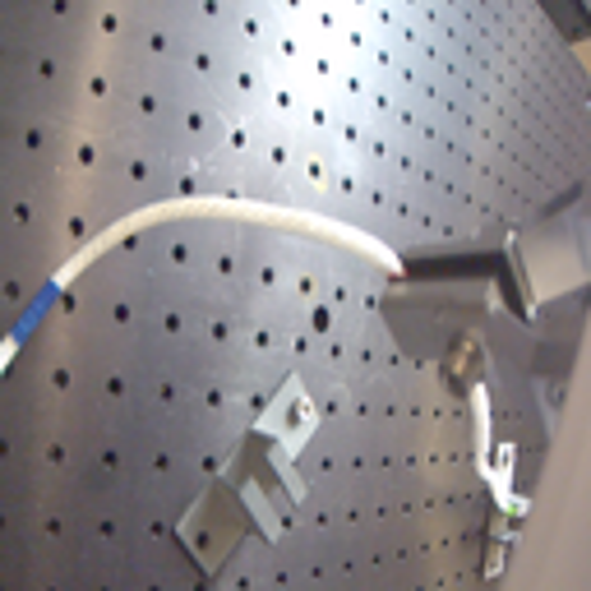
From the lens, the point at (x=62, y=76) is about 18.9 cm away.
The z-distance from the camera to the point at (x=200, y=533) is 23.5 cm.
When the point at (x=334, y=371) and the point at (x=477, y=39) are compared by camera distance, the farther is the point at (x=477, y=39).
